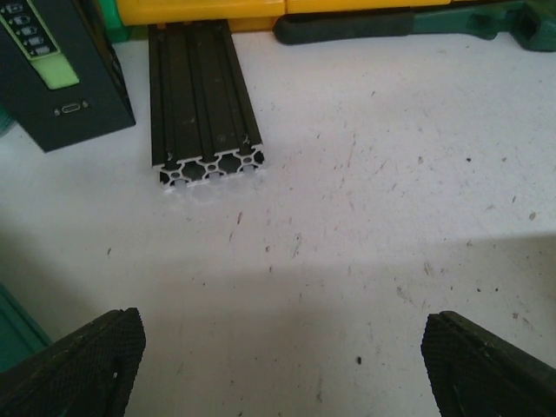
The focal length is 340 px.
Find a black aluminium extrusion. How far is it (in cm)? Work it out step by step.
Location: (205, 135)
Endpoints: (151, 106), (248, 95)
Apparent span = √((248 - 151)² + (106 - 95)²) = 98 px
Real span ≈ 5.8 cm
Depth = focal length × real span / apparent span = 340 × 5.8 / 98 = 20.1 cm
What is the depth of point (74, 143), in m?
0.215
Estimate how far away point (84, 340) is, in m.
0.069
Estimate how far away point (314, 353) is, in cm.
14.0
